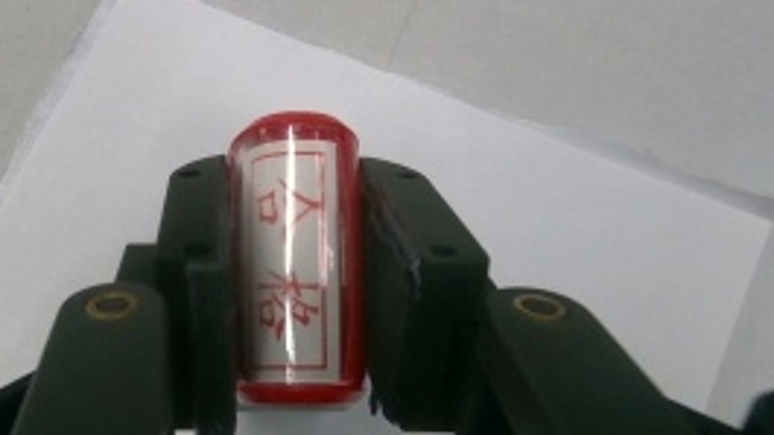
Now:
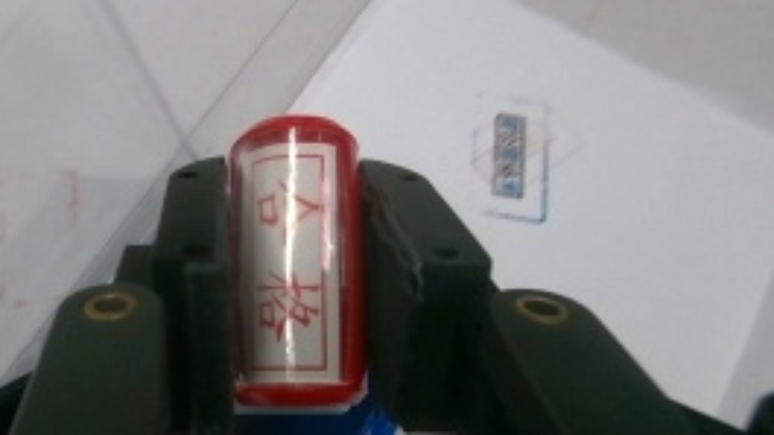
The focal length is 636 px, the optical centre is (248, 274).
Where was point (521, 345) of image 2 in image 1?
on the gripper
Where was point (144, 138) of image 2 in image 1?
out of view
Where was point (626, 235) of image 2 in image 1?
hidden
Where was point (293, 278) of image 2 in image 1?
moved
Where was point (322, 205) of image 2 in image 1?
moved
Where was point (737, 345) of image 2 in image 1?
out of view
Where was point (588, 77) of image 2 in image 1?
[400, 138]
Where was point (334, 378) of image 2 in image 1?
moved
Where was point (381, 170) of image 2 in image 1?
on the gripper
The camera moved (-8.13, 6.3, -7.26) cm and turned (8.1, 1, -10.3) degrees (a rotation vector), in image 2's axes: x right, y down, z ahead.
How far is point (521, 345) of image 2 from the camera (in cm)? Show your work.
In image 1: it moves with the camera, so can't triangulate
Depth by eye ≈ 7.2 cm
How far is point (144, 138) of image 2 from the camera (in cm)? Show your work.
In image 1: out of view, so can't triangulate
Depth by eye ≈ 20.5 cm
